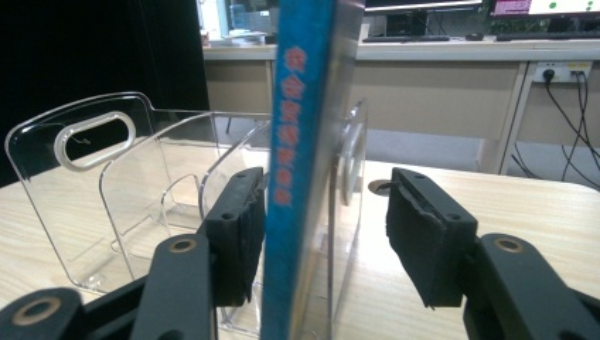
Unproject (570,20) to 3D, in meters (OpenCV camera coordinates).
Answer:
(1.229, -0.676, 1.387)

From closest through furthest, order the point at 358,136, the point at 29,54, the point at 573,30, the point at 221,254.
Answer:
the point at 221,254 < the point at 358,136 < the point at 29,54 < the point at 573,30

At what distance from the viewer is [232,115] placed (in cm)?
30.5

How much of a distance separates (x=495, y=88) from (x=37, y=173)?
1536 millimetres

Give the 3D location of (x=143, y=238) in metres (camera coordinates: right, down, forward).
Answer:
(-0.128, 0.056, 0.251)

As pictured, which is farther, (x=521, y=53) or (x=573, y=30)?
(x=573, y=30)

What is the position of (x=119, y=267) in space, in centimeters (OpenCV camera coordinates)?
(-16.8, 9.1, 28.5)

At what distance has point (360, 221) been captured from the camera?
342mm

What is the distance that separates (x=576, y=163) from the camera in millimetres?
1619

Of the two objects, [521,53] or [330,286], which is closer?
[330,286]

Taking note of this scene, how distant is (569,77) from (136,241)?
157.5cm

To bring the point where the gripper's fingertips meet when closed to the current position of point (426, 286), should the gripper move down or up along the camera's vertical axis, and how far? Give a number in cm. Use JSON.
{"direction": "down", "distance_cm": 2.3}

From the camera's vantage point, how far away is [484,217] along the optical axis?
344 mm

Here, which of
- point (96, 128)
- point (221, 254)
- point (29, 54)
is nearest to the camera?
point (221, 254)

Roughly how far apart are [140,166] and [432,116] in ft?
4.707

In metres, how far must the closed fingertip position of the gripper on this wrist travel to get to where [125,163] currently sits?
0.182

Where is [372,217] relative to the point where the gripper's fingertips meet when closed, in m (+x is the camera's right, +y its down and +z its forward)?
(0.075, 0.048, 0.240)

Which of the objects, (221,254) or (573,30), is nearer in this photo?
(221,254)

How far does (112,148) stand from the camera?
0.298 m

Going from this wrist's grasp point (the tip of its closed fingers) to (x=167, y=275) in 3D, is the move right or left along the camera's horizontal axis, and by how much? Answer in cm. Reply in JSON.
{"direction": "left", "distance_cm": 3.4}

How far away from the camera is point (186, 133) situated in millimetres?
296

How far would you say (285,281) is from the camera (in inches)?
2.70

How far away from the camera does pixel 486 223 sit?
1.098 ft

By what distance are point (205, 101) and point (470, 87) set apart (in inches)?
49.17

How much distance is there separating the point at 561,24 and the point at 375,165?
1576mm

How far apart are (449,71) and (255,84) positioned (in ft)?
3.264

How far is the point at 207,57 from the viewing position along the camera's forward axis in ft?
5.827
